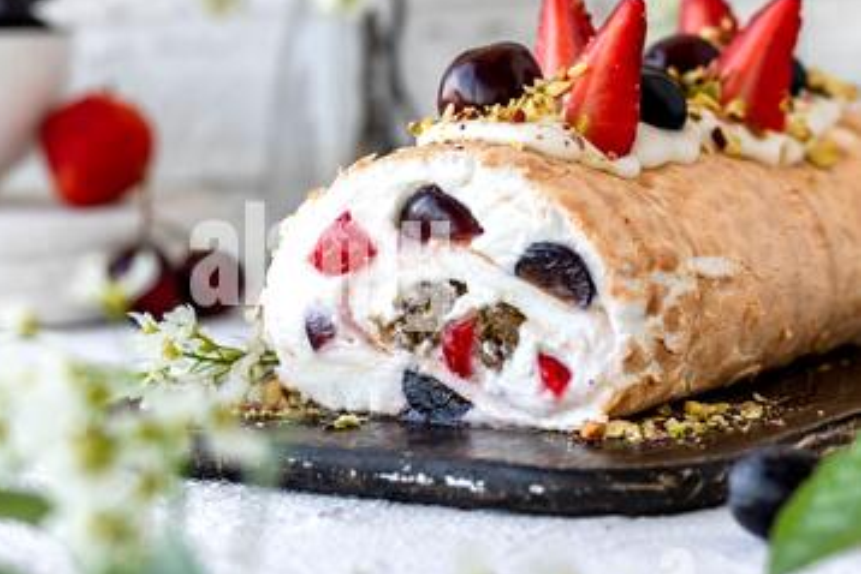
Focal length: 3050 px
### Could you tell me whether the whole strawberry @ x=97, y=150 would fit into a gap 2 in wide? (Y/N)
Y

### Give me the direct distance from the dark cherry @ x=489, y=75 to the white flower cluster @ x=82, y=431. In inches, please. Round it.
The white flower cluster @ x=82, y=431 lies at a distance from the dark cherry @ x=489, y=75 of about 8 in.

